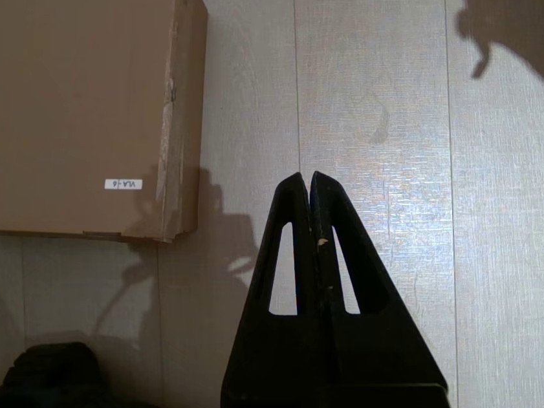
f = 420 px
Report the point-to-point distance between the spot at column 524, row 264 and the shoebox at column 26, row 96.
~62.9 centimeters
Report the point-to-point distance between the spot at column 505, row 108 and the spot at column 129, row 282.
~55.5 centimeters
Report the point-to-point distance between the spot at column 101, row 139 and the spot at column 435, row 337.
~47.5 centimeters
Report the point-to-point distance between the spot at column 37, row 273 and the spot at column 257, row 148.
~36.6 centimeters
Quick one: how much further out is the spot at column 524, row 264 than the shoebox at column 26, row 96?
~8.8 centimeters
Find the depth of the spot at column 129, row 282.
~58.8 centimeters
